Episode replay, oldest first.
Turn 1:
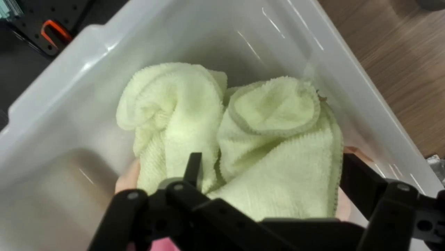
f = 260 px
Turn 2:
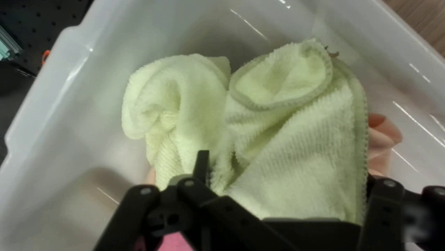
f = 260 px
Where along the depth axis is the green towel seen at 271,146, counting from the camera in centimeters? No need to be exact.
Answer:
13 cm
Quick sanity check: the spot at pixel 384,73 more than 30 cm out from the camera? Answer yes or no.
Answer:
No
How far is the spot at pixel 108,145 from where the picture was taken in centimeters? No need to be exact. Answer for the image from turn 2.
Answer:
24 cm
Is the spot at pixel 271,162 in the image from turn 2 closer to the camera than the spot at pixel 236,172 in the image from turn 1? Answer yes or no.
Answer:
Yes
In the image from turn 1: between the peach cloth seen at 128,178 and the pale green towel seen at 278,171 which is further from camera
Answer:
The peach cloth
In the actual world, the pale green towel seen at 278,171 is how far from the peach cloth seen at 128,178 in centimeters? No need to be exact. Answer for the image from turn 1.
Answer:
16 cm
